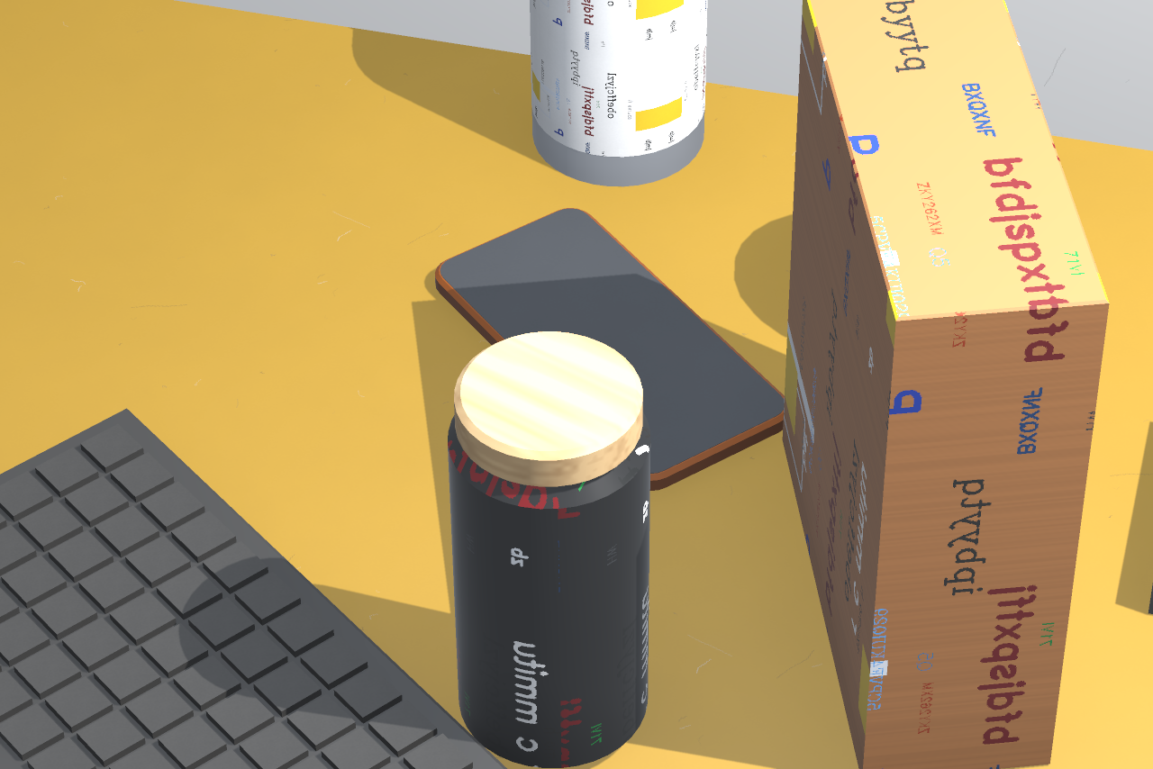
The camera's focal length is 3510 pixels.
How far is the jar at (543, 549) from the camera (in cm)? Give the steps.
Real size ≈ 6.2 cm
Opposite edges: (452, 549), (649, 549)
Size in pixels = 649 - 452 = 197 px
Distance from the camera = focal length * real size / size in pixels = 3510 * 6.2 / 197 = 110.5 cm
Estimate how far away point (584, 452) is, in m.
1.057
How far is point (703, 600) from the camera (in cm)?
121.0
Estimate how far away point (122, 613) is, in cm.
118.4
